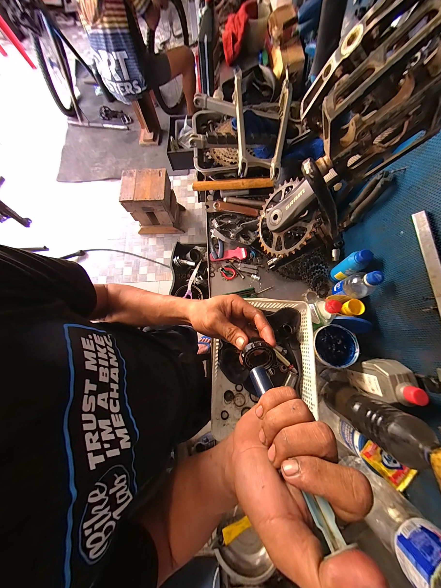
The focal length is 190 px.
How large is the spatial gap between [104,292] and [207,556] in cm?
121.4

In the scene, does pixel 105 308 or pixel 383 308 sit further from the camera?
pixel 383 308

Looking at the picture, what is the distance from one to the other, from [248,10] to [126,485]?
4.897 feet

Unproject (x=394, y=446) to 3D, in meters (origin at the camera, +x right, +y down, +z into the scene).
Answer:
(0.275, 0.241, 0.297)

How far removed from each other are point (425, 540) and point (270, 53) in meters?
1.503

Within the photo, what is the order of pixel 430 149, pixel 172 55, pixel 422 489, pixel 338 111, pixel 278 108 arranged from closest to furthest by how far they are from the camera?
pixel 338 111
pixel 430 149
pixel 422 489
pixel 278 108
pixel 172 55

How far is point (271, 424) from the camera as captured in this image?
0.167 m

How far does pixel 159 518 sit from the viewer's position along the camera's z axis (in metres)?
0.252

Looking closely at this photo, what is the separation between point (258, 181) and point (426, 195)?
15.89 inches

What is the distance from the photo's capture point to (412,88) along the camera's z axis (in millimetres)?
145

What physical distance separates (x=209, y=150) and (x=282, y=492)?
81.3 cm

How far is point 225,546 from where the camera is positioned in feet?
1.325

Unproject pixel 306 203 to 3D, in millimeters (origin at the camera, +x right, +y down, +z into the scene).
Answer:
(132, -139, 289)

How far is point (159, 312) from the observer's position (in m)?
0.353

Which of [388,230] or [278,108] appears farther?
[278,108]

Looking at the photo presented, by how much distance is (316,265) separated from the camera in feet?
1.888

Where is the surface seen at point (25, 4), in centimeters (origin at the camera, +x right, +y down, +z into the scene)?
(-122.5, -181.6, 118.1)

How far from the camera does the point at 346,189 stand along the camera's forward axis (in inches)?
20.80

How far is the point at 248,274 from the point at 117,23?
1.828 meters

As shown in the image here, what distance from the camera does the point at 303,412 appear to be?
0.532 feet

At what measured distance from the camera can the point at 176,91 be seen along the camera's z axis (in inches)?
68.02

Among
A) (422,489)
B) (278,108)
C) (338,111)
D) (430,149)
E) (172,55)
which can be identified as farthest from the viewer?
(172,55)

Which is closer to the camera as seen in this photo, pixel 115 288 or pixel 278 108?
pixel 115 288
